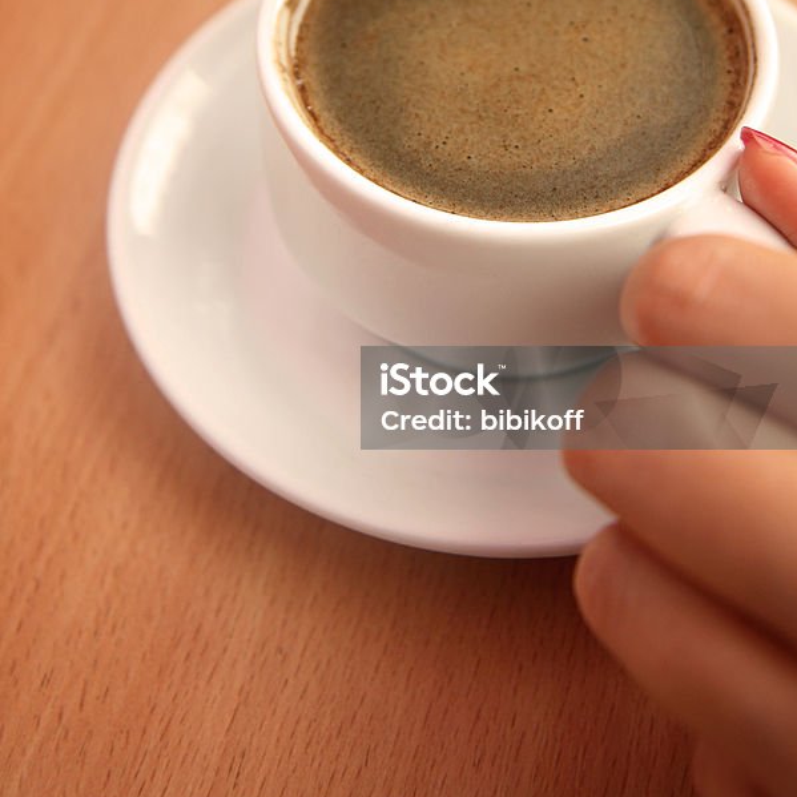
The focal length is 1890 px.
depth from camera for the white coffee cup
Its depth is about 28.3 centimeters.
